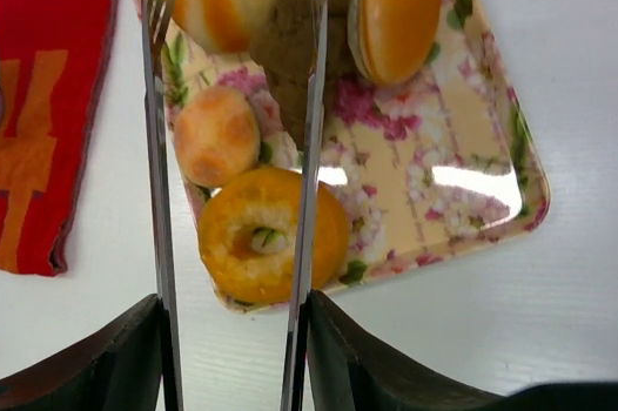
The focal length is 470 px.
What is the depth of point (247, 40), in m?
0.30
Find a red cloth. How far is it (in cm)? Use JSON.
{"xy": [4, 215], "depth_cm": 41.8}
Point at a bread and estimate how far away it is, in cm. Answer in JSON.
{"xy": [395, 6], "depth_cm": 23.8}
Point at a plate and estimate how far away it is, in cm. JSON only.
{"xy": [431, 166], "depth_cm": 27.7}
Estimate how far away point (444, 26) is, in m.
0.27
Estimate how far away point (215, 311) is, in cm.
34.0
